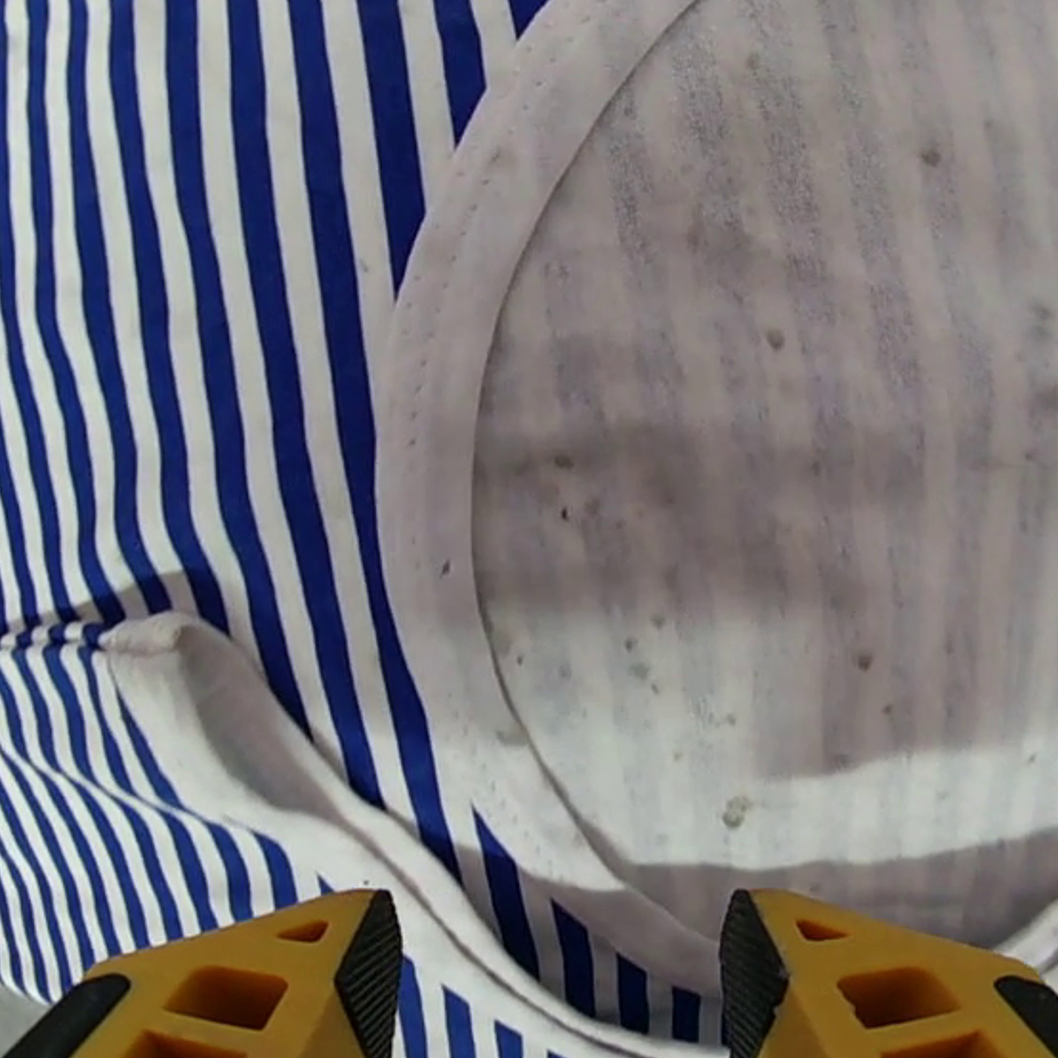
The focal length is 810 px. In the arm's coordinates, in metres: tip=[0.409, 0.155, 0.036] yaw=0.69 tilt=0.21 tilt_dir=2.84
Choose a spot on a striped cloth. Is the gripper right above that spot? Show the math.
Striped cloth: pixel (117, 648)
Spot straight below the gripper: (592, 807)
Gap right in the image ≈ -0.069 m
Gap up in the image ≈ 0.026 m
Image right, in the arm's axes = (cos(yaw), sin(yaw)) = (cos(0.69), sin(0.69)) = (0.771, 0.637)
Image up, in the arm's axes = (-sin(yaw), cos(yaw)) = (-0.637, 0.771)
Move = gap right × image right + gap up × image up = -0.069 × (0.771, 0.637) + 0.026 × (-0.637, 0.771) = (-0.070, -0.024) m
Goal = tip + move = (0.409, 0.155) + (-0.070, -0.024) = (0.339, 0.131) m
Distance to move = √((-0.070)² + (-0.024)²) = 0.074 m
Lined up (within 0.02 m)? 0.074 ≥ 0.02, so no
